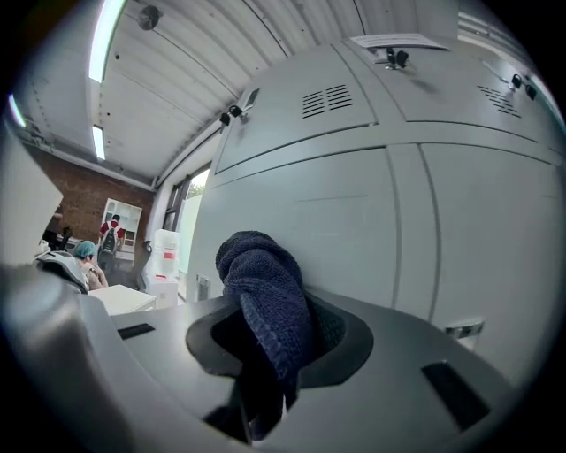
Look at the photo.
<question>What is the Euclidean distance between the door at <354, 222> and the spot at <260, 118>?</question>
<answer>23.9 cm.</answer>
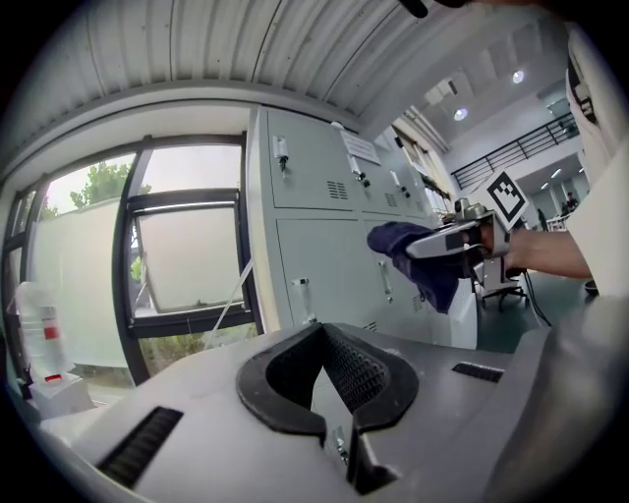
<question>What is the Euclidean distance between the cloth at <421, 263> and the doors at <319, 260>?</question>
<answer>23.4 cm.</answer>
